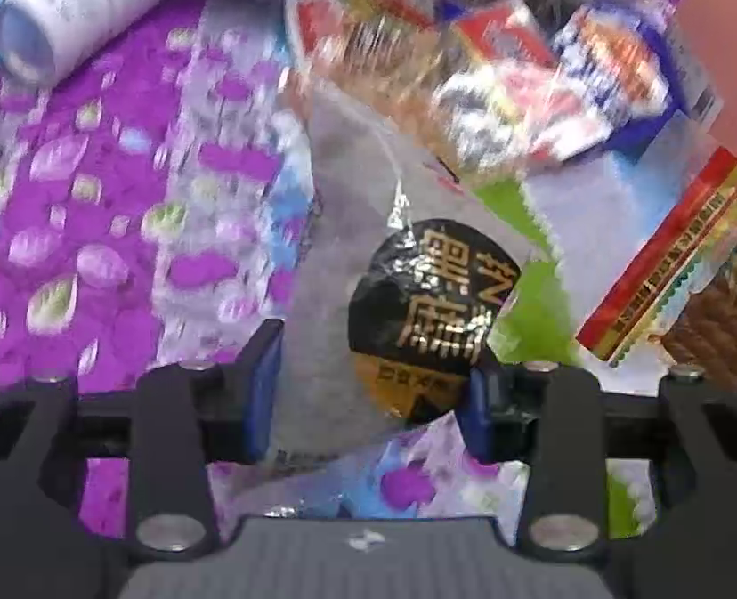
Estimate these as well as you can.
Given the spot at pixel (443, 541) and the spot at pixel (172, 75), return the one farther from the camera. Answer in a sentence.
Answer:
In terms of distance to the camera, between the spot at pixel (443, 541) and the spot at pixel (172, 75) the larger belongs to the spot at pixel (172, 75).
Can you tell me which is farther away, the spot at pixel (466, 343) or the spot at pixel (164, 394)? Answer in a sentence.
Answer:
Of the spot at pixel (466, 343) and the spot at pixel (164, 394), the more remote from the camera is the spot at pixel (466, 343).
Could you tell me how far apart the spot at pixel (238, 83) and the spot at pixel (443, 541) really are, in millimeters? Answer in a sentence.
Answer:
The Euclidean distance from the spot at pixel (238, 83) to the spot at pixel (443, 541) measures 320 millimeters.
